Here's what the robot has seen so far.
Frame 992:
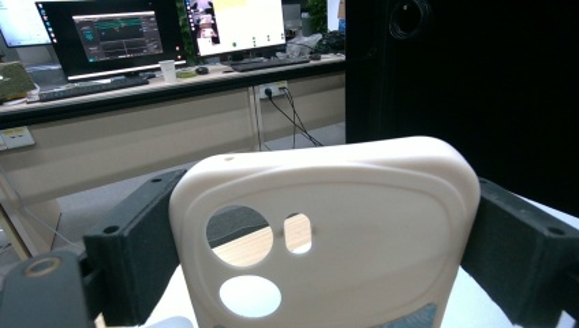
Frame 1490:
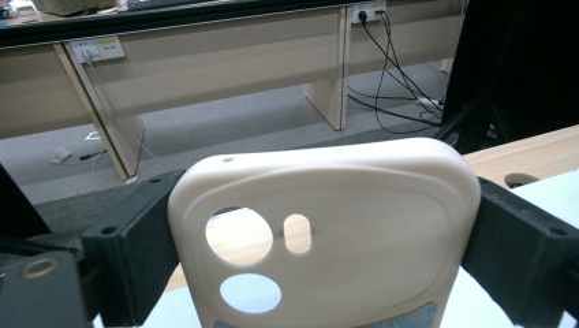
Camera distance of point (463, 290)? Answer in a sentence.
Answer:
The camera's distance to point (463, 290) comes out to 26.4 centimeters.
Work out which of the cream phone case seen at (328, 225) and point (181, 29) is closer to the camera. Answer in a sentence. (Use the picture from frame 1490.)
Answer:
Of the cream phone case seen at (328, 225) and point (181, 29), the lower depth value goes to the cream phone case seen at (328, 225).
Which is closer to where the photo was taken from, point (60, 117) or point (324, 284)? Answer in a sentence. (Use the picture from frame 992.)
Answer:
Of point (60, 117) and point (324, 284), the lower depth value goes to point (324, 284).
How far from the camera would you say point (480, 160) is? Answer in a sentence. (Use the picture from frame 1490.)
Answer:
The range from the camera to point (480, 160) is 44.1 centimeters.
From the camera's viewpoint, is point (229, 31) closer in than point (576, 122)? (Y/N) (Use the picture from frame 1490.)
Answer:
N
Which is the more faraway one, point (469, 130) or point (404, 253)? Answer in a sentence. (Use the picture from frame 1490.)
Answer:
Of point (469, 130) and point (404, 253), the one sitting further away is point (469, 130).
